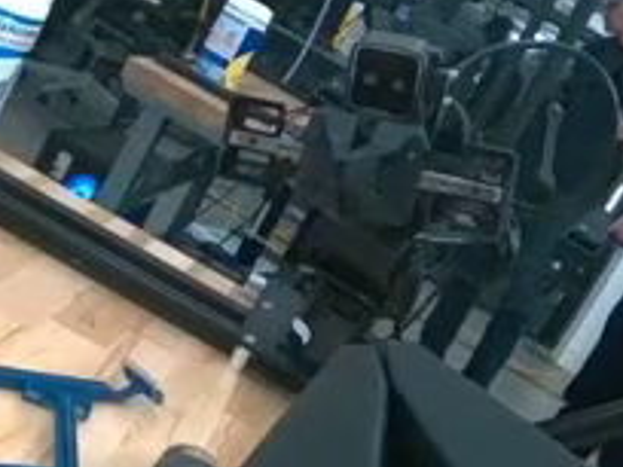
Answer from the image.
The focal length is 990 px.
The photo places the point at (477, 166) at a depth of 0.615m.
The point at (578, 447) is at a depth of 0.776m.
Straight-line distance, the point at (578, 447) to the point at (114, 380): 0.369m.
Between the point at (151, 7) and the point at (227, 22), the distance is 2.398m.
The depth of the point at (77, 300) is 0.719m.
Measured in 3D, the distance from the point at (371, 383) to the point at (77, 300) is 0.650m.
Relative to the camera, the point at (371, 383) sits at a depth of 0.094m.
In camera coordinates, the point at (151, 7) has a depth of 4.515m.
